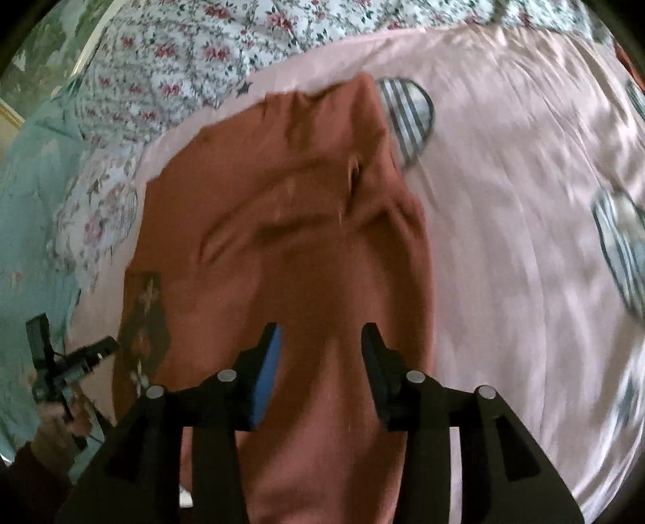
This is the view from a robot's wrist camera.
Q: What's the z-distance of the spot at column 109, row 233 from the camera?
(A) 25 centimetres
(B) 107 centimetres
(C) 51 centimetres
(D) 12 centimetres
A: C
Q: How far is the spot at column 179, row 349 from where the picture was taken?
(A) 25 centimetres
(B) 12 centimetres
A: A
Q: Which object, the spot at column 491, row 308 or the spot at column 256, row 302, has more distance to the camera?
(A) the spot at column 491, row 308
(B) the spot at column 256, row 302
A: B
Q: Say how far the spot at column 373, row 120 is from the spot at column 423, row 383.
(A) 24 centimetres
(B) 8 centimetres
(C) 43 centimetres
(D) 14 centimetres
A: A
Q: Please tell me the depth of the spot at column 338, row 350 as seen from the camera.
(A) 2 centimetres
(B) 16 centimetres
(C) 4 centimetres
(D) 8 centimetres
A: B
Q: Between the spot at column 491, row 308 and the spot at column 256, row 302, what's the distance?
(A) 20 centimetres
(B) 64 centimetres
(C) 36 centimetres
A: A
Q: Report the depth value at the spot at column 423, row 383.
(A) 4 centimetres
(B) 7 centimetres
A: B
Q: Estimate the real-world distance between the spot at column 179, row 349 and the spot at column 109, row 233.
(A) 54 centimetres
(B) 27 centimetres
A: A
